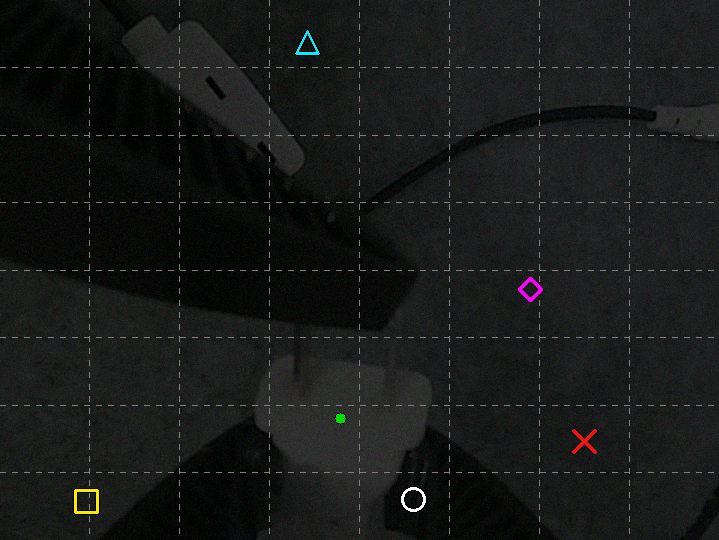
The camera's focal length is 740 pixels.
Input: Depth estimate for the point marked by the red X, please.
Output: ~0.267 m
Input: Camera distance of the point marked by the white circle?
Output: ~0.113 m
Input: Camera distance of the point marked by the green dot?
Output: ~0.110 m
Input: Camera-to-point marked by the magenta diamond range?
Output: ~0.257 m
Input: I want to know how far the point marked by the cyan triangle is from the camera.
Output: ~0.234 m
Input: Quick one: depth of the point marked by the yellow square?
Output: ~0.235 m
